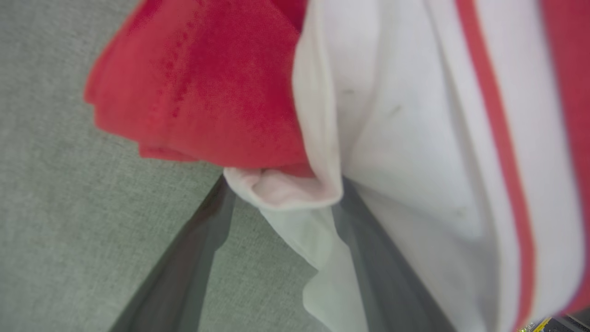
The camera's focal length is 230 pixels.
<question>If you measured straight from the point at (x=214, y=309) to the point at (x=290, y=247) with a ruler, what would you get?</question>
<answer>about 0.052 m</answer>
<question>Let me know the depth of the point at (x=107, y=222).</question>
<answer>about 0.098 m</answer>
<question>Roughly how far is the point at (x=104, y=19) from the point at (x=264, y=121) in the actual scene?</question>
<answer>about 0.072 m</answer>
<question>dist the point at (x=357, y=87) to the point at (x=107, y=222)?</question>
<answer>about 0.123 m</answer>
